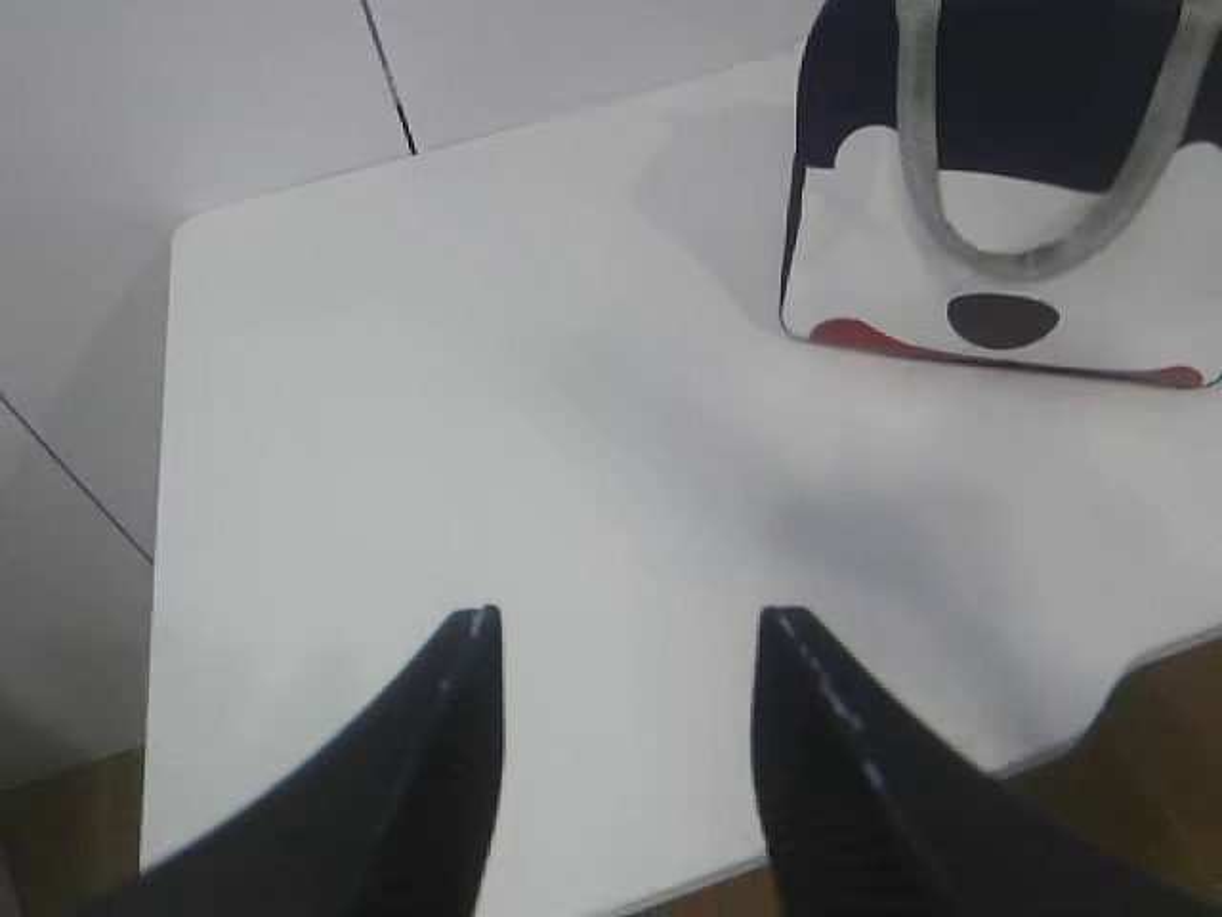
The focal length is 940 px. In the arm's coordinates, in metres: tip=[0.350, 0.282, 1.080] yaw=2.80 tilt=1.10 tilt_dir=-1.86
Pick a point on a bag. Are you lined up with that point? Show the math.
Bag: at (1007, 191)
Where the gripper would land if it went straight down: below the picture
Error right in the picture ~ 0.165 m
Error up in the picture ~ 0.328 m
Picture right, in the arm's axes = (cos(yaw), sin(yaw)) = (cos(2.80), sin(2.80)) = (-0.942, 0.335)
Picture up, in the arm's axes = (-sin(yaw), cos(yaw)) = (-0.335, -0.942)
Move = error right * picture right + error up * picture up = 0.165 * (-0.942, 0.335) + 0.328 * (-0.335, -0.942) = (-0.265, -0.254) m
New position = tip + move = (0.350, 0.282) + (-0.265, -0.254) = (0.085, 0.028) m
Length of the move = sqrt((-0.265)**2 + (-0.254)**2) = 0.367 m
Lined up (within 0.02 m)? 0.367 >= 0.02, so no
